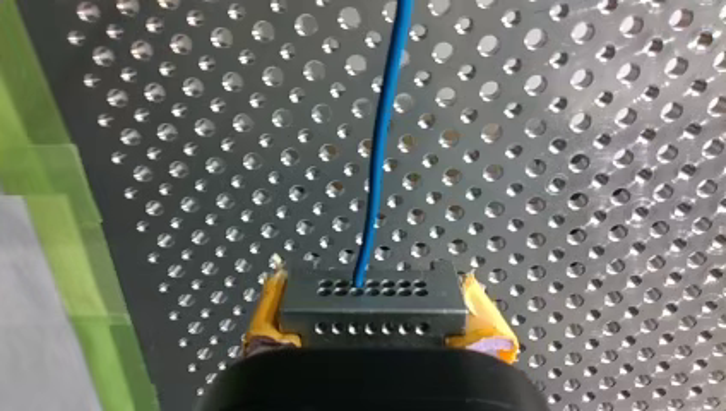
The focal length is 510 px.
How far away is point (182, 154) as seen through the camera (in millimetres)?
266

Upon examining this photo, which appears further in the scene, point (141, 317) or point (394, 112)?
point (141, 317)

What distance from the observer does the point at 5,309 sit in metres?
0.33

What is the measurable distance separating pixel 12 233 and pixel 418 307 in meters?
0.28

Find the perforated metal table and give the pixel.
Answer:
(581,129)

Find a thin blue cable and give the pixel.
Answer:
[382,136]

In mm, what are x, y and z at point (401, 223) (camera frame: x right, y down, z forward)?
(19, 2, 272)

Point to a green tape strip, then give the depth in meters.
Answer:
(47, 161), 0.274 meters

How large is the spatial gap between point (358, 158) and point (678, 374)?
227 mm

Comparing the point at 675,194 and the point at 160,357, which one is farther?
the point at 160,357

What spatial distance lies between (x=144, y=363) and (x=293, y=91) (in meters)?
0.20

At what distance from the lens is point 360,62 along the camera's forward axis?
0.24 metres

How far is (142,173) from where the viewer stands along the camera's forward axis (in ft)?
0.90

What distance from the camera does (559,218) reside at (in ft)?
0.87

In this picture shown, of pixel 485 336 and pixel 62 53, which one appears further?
pixel 62 53

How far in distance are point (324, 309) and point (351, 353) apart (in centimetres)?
3.3

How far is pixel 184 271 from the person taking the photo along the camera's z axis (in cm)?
29.8

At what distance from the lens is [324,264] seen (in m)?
0.29

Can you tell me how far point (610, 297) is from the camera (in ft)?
0.93

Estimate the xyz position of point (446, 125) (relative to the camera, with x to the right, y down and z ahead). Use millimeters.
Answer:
(39, -45, 248)

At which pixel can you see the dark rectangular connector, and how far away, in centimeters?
[377, 317], 11.3 centimeters
